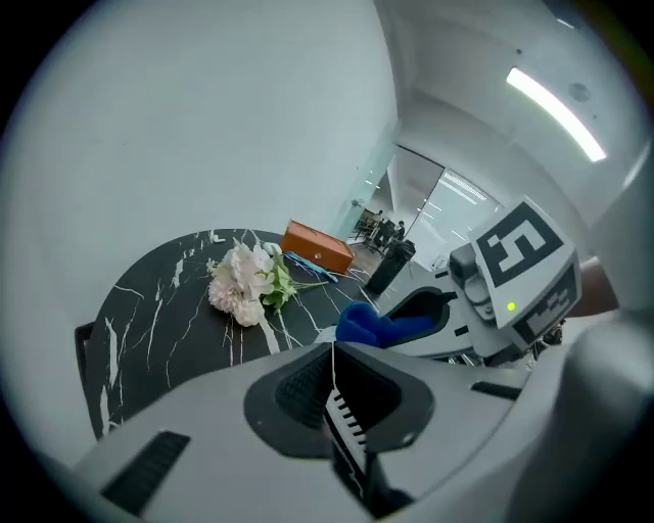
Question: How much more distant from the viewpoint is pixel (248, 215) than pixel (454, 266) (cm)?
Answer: 77.1 cm

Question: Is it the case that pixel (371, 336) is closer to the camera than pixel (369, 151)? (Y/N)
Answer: Y

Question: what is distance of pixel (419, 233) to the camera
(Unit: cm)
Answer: 240.8 cm

